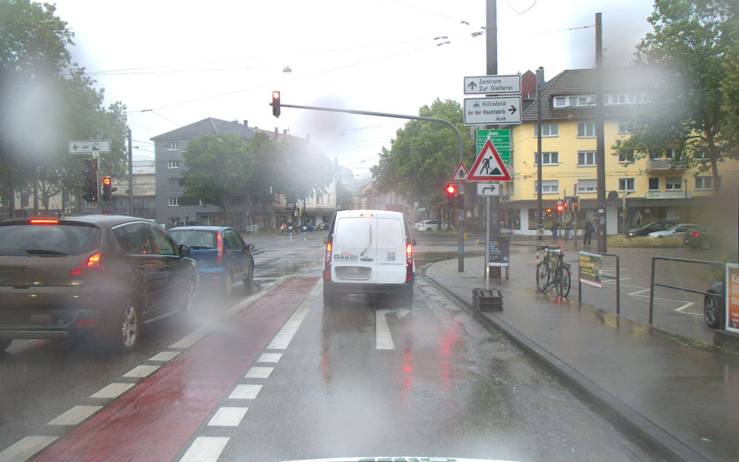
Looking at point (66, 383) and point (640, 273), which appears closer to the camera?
point (66, 383)

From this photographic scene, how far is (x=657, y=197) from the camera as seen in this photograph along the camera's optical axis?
60.3 meters

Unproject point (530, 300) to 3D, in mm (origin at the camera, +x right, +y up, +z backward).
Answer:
(2777, -1247, -11106)

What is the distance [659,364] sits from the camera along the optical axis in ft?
21.9

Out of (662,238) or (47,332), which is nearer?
(47,332)

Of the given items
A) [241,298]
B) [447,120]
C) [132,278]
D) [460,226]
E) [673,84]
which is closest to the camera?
[132,278]

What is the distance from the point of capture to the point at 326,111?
881 inches

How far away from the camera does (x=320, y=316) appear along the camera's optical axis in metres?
10.6

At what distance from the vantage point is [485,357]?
753 cm

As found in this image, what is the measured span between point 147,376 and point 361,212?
5798 mm

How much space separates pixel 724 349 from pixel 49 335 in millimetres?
7690

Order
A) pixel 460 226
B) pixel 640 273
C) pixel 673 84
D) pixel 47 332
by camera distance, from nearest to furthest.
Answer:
pixel 47 332 < pixel 460 226 < pixel 640 273 < pixel 673 84

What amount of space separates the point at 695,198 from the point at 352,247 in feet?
192

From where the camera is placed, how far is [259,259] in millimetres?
12953

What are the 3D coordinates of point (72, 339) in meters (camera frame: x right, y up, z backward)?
(-3.25, -1.15, -6.68)

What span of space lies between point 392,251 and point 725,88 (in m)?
19.4

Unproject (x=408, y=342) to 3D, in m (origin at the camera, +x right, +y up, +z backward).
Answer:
(0.59, -2.01, -11.39)

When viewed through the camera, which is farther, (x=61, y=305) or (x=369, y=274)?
(x=369, y=274)

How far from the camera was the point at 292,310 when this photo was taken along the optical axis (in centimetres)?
1121

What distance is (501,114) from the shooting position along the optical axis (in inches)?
746

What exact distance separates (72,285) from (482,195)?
700cm

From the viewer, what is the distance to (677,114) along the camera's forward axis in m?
40.3

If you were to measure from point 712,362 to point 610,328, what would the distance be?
2.20 metres
